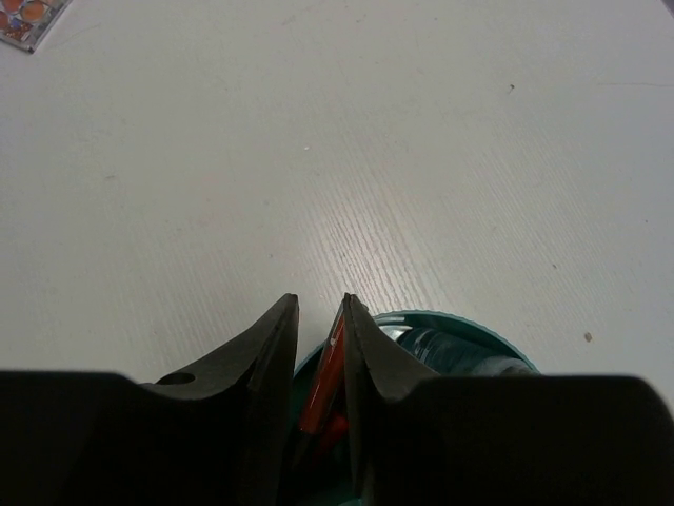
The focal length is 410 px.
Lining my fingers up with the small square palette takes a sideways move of 10 inches to the left.
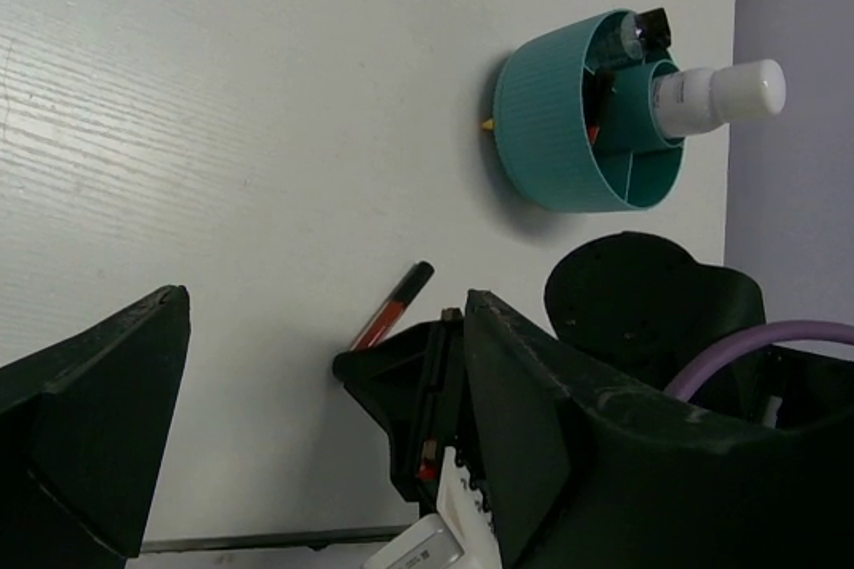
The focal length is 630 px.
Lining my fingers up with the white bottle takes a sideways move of 9 inches to the right.
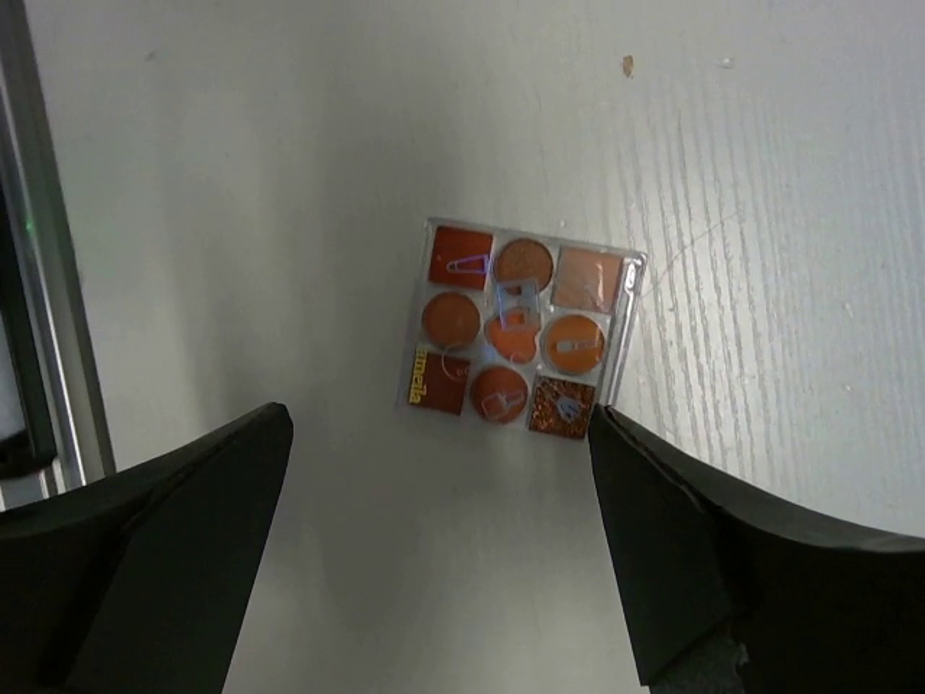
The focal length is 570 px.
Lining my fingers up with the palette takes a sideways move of 1 inch to the right.
